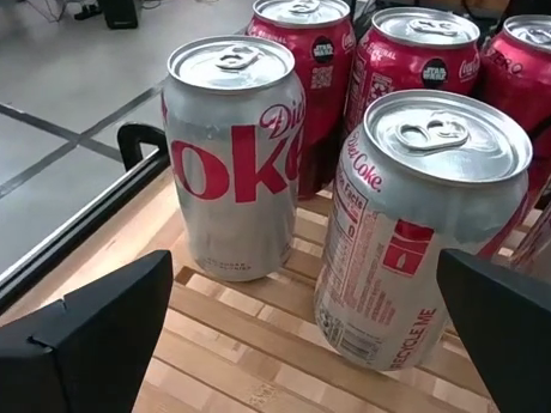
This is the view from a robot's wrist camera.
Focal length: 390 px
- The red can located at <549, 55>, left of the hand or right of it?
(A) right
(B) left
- (A) right
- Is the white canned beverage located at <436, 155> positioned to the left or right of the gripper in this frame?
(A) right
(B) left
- (A) right
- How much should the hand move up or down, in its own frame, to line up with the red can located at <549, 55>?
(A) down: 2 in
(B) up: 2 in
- (B) up: 2 in
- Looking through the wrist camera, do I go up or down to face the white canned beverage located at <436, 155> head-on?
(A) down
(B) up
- (B) up
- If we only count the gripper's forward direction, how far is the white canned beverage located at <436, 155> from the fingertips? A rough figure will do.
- 1 in
